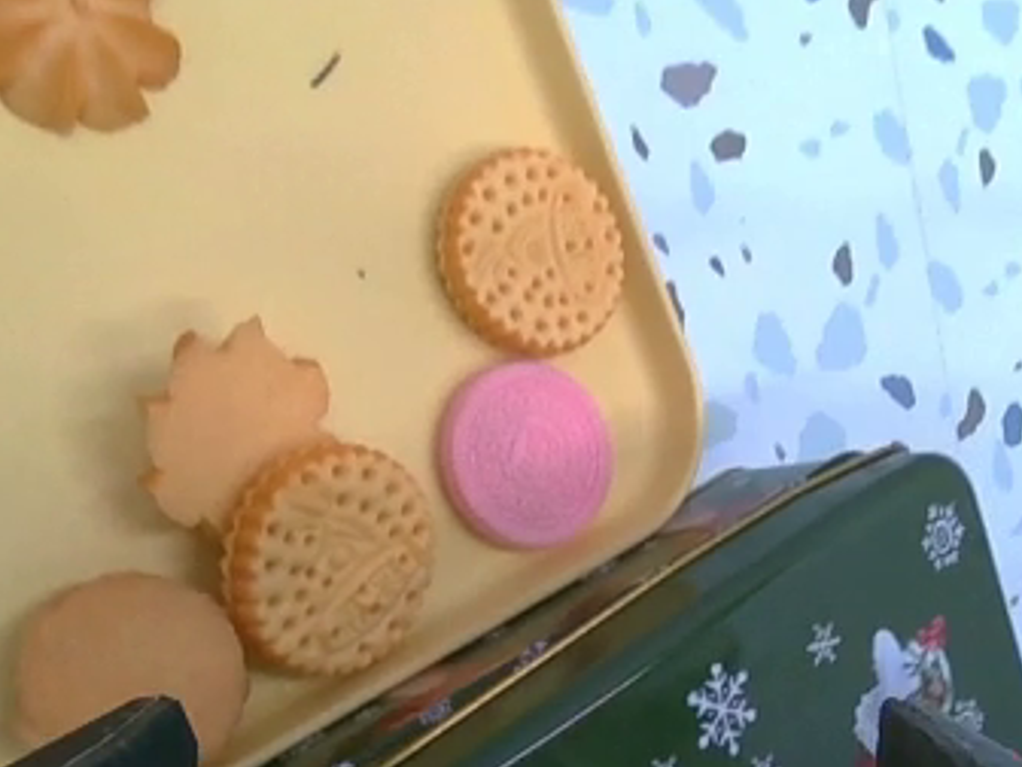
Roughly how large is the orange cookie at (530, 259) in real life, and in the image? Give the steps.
Real size ≈ 4.8 cm
Edges: (530, 150), (530, 354)
Size in the image = 354 − 150 = 204 px
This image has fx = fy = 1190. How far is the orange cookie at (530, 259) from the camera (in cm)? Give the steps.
Depth = focal length × real size / size in the image = 1190 × 4.8 / 204 = 28.0 cm
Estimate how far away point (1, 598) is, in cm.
21.9
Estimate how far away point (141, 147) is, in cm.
23.8
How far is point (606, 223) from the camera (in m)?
0.288
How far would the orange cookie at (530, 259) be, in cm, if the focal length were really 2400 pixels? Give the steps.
Depth = focal length × real size / size in the image = 2400 × 4.8 / 204 = 56.5 cm
